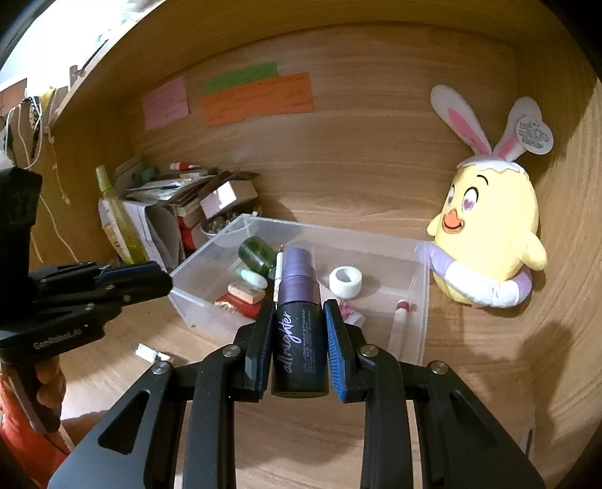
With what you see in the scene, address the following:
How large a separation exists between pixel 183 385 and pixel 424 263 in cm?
23.5

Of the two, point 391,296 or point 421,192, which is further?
point 421,192

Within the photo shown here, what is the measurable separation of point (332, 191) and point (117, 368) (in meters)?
0.419

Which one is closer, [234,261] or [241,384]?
[241,384]

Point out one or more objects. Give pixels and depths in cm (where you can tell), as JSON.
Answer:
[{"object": "smooth dark purple-capped spray bottle", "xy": [297, 339], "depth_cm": 9.8}, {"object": "chick toy", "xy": [488, 241], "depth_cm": 17.0}, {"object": "clear plastic bin", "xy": [421, 301]}]

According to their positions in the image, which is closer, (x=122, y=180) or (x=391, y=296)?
(x=391, y=296)

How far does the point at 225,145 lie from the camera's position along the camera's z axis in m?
0.376

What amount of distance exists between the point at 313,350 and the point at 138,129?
23.49 inches

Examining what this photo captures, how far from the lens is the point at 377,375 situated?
2.53 inches

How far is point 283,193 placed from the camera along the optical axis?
39.6 cm

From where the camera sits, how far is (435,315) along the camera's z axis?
23.9 centimetres

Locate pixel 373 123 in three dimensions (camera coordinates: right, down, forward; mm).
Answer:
(109, -178, 281)

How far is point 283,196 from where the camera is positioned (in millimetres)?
400

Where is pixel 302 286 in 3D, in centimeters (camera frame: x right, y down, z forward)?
(0.3, 1.9, 11.8)

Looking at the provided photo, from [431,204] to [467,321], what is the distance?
18.5 centimetres

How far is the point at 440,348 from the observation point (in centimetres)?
20.1

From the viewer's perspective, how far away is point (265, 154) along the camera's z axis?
1.196 ft

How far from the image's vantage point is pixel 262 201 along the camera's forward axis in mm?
419
